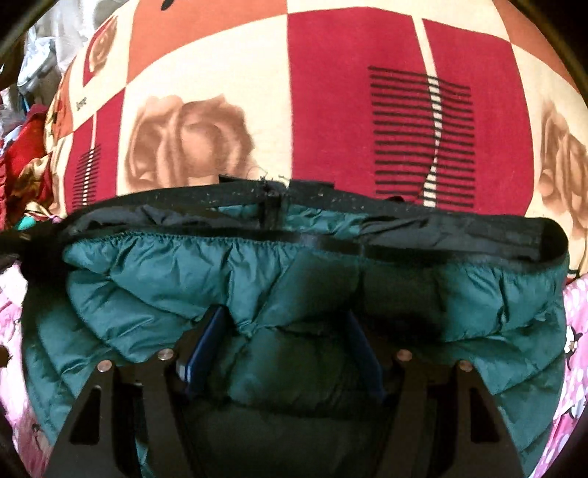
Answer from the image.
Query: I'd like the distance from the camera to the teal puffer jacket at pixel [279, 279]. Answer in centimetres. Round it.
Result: 12
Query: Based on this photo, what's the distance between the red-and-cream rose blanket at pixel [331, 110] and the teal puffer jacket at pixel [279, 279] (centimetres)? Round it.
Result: 14
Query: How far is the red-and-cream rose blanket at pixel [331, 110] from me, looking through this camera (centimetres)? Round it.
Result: 16
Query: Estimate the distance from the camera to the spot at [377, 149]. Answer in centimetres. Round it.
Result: 16
